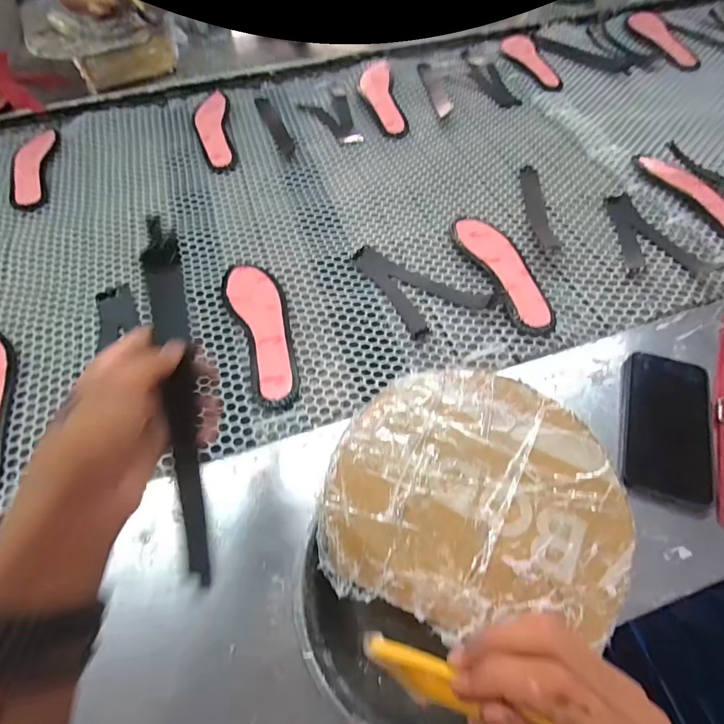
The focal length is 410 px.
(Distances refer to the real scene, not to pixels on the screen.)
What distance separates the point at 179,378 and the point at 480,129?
0.75 m

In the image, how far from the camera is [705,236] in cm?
58.7

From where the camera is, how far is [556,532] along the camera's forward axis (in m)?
0.30

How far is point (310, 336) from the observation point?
532mm

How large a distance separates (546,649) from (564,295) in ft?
1.56

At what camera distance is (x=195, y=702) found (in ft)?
1.02

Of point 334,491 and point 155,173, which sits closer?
point 334,491

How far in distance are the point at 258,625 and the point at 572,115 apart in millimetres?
947

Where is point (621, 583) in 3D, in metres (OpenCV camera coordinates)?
(0.179, 0.152, 0.281)

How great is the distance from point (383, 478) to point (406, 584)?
0.08 m

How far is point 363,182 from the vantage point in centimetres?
70.4

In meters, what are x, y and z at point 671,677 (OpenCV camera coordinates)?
(0.548, 0.558, 0.722)

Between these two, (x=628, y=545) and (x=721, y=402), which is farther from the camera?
(x=721, y=402)

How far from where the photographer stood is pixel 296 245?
630 mm

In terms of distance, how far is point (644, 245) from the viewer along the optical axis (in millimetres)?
588

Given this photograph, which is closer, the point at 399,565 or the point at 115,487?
the point at 115,487

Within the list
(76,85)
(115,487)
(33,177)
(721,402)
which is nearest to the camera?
(115,487)

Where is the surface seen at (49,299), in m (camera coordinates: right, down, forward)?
(-0.449, -0.090, 0.587)

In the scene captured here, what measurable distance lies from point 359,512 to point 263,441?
0.595ft

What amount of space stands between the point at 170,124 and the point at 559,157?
0.74 metres

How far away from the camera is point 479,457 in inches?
13.12

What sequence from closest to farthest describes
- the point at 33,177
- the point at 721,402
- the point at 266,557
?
1. the point at 266,557
2. the point at 721,402
3. the point at 33,177

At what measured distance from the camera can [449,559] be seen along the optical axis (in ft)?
0.97
